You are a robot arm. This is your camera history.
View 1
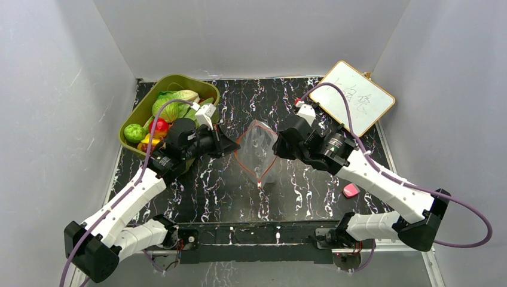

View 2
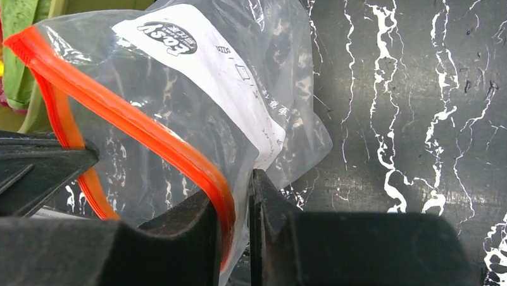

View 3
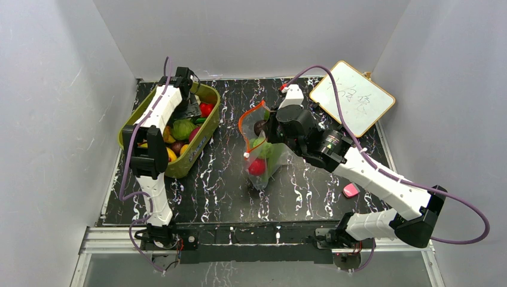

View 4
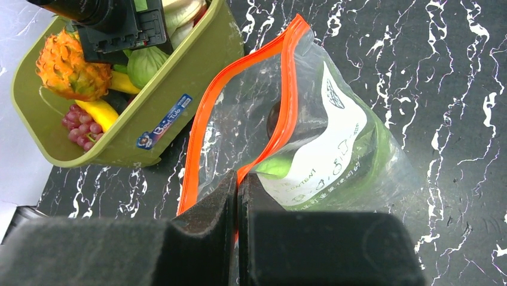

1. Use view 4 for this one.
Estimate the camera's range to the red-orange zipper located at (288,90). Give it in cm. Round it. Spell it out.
fifteen centimetres
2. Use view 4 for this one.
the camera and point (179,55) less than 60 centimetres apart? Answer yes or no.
yes
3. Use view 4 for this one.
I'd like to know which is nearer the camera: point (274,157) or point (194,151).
point (274,157)
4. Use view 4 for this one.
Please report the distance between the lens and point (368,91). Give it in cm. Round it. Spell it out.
forty-two centimetres
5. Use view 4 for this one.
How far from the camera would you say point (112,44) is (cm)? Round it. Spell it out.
thirty-seven centimetres
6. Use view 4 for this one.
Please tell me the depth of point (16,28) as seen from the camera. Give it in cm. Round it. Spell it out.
fifty-two centimetres
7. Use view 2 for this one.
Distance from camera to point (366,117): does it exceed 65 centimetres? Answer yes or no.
no
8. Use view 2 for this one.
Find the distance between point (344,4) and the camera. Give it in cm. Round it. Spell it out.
thirty-three centimetres
